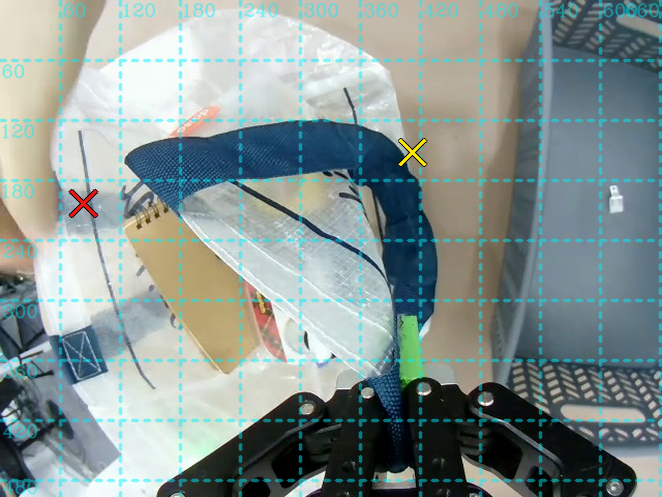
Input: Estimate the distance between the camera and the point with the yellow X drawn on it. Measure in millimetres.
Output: Looks like 307 millimetres.
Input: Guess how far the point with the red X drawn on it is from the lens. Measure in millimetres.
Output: 217 millimetres, roughly.
